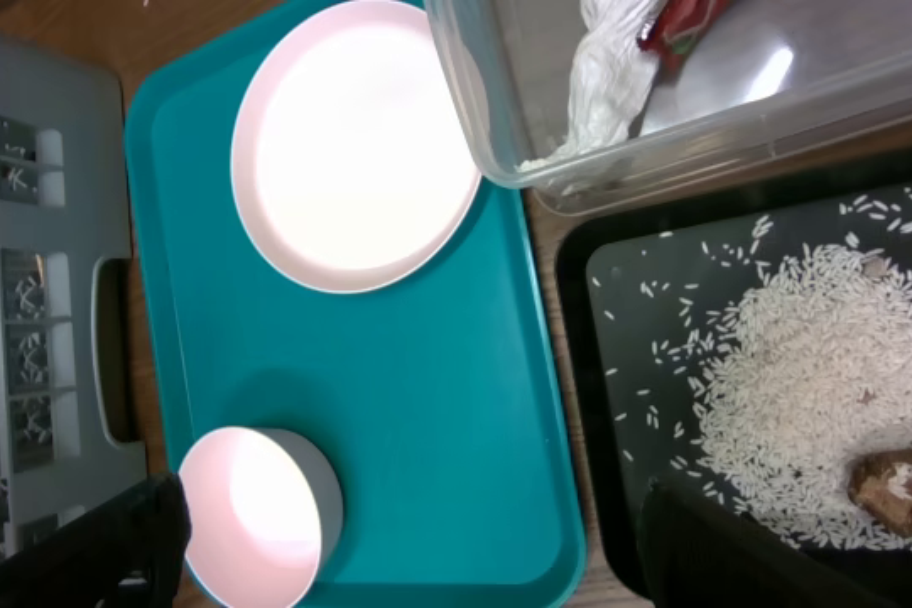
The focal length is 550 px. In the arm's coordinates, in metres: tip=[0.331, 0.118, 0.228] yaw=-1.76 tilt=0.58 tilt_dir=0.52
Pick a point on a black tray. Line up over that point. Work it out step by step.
Black tray: at (906, 575)
Spot straight below the gripper: (575, 365)
Error right in the image ≈ 0.145 m
Error up in the image ≈ -0.087 m
Image right, in the arm's axes = (cos(yaw), sin(yaw)) = (cos(-1.76), sin(-1.76)) = (-0.188, -0.982)
Image up, in the arm's axes = (-sin(yaw), cos(yaw)) = (0.982, -0.188)
Move = error right · image right + error up · image up = 0.145 · (-0.188, -0.982) + (-0.087) · (0.982, -0.188) = (-0.113, -0.126) m
Goal = tip + move = (0.331, 0.118) + (-0.113, -0.126) = (0.218, -0.008) m
Distance to move = √((-0.113)² + (-0.126)²) = 0.169 m
Lined up already (within 0.02 m)? 0.169 ≥ 0.02, so no
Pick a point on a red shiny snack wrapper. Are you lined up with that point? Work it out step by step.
Red shiny snack wrapper: at (683, 32)
Spot straight below the gripper: (575, 365)
Error right in the image ≈ 0.054 m
Error up in the image ≈ 0.165 m
Image right, in the arm's axes = (cos(yaw), sin(yaw)) = (cos(-1.76), sin(-1.76)) = (-0.188, -0.982)
Image up, in the arm's axes = (-sin(yaw), cos(yaw)) = (0.982, -0.188)
Move = error right · image right + error up · image up = 0.054 · (-0.188, -0.982) + 0.165 · (0.982, -0.188) = (0.152, -0.084) m
Goal = tip + move = (0.331, 0.118) + (0.152, -0.084) = (0.483, 0.034) m
Distance to move = √(0.152² + (-0.084)²) = 0.174 m
Lined up (within 0.02 m)? 0.174 ≥ 0.02, so no
